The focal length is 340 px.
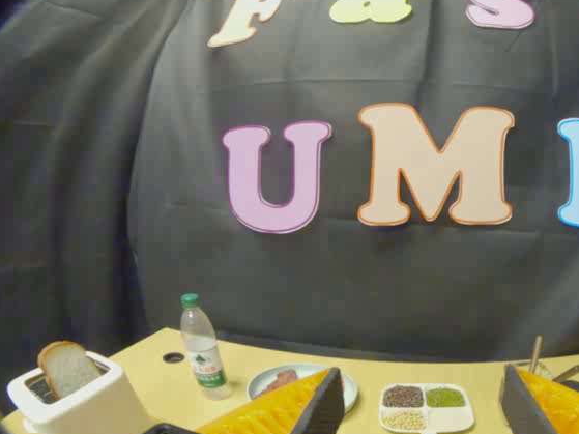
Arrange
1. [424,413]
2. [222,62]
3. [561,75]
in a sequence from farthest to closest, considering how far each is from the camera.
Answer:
[222,62], [561,75], [424,413]

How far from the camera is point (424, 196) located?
748mm

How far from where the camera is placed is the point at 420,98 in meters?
0.747

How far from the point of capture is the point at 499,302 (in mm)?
682

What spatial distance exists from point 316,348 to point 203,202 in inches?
22.04

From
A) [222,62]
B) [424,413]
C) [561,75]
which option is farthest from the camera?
[222,62]

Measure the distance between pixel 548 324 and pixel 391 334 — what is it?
16.17 inches

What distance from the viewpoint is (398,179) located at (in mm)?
771

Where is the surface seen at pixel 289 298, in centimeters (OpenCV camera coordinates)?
(-0.9, 24.4, 89.1)

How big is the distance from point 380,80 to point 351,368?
0.796 m

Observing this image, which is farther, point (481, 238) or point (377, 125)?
point (377, 125)

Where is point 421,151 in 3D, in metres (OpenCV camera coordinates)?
(0.300, -0.182, 0.747)

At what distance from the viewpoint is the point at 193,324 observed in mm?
556

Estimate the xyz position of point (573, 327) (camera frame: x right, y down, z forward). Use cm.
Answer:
(66.3, 31.9, 56.8)

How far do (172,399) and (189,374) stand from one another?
0.111 meters

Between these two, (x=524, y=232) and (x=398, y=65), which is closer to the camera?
(x=524, y=232)

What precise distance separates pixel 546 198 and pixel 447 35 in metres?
0.567

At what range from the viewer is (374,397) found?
550 mm

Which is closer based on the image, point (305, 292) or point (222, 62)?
point (305, 292)

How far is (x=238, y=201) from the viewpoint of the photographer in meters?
0.938

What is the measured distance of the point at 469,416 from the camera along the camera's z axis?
1.334 feet

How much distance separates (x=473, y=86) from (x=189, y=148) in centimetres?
82.0

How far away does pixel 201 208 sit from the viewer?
983mm
